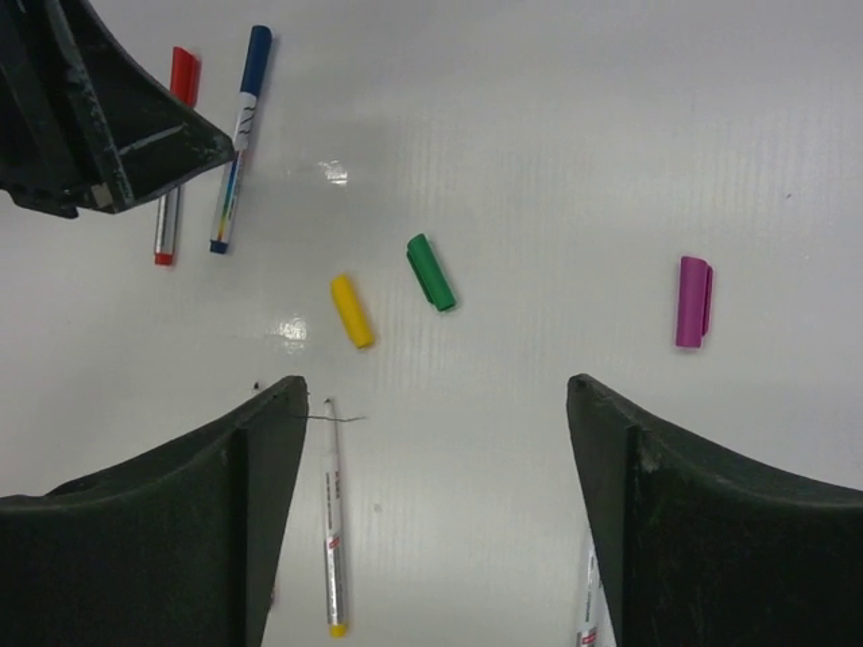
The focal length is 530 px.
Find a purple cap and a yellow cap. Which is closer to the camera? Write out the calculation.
Purple cap: pixel (696, 275), depth ≈ 24.1 cm
Yellow cap: pixel (345, 299), depth ≈ 29.5 cm
Comparison: 24.1 < 29.5
Closer: purple cap
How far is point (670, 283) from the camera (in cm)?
25.2
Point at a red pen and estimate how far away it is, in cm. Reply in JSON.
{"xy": [186, 66], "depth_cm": 33.8}
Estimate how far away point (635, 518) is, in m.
0.10
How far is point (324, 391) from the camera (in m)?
0.30
